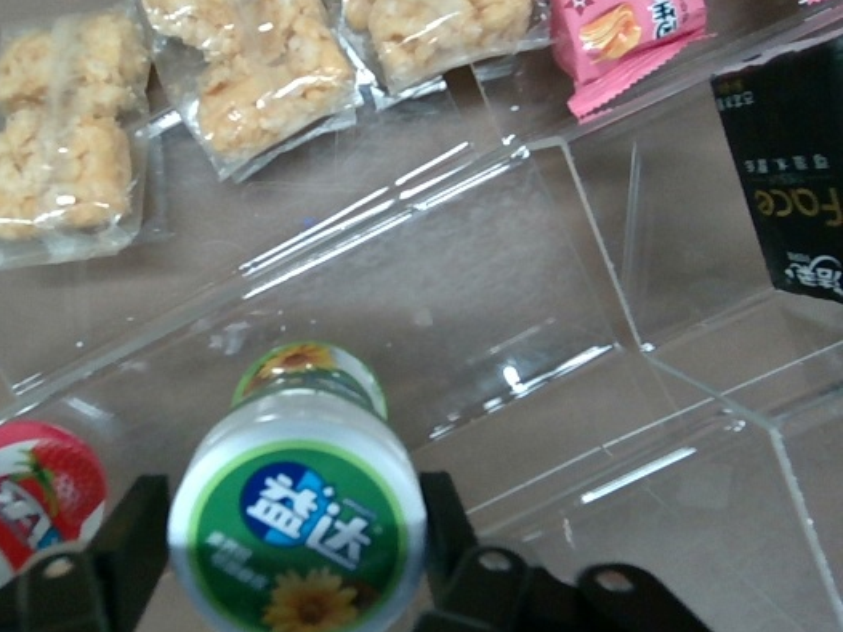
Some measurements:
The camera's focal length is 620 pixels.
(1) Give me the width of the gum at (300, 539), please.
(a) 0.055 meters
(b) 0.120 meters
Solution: a
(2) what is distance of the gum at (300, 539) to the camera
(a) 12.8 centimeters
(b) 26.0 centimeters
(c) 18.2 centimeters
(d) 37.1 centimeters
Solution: a
